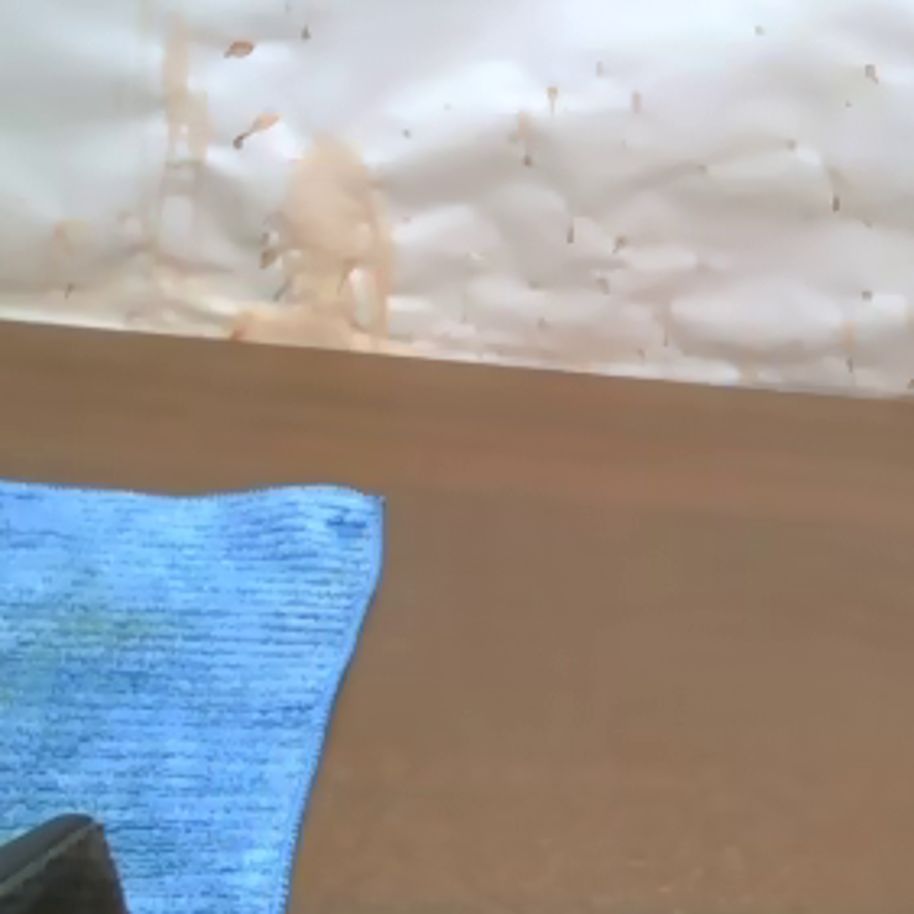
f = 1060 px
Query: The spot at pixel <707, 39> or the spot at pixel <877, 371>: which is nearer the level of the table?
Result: The spot at pixel <877, 371>.
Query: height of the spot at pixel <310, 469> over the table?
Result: 0.0 centimeters.
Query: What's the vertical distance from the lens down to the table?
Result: 25.3 centimeters.
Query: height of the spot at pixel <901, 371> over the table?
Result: 1.7 centimeters.
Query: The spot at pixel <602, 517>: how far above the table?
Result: 0.0 centimeters.
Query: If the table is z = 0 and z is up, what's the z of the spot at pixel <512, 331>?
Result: 1.8 centimeters.
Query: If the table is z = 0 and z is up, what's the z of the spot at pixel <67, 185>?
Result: 7.7 centimeters.
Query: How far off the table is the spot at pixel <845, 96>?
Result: 16.7 centimeters.
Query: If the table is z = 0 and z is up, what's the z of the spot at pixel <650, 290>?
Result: 5.1 centimeters.
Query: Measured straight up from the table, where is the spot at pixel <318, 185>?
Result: 9.1 centimeters.
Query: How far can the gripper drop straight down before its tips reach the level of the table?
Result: 17.4 centimeters.
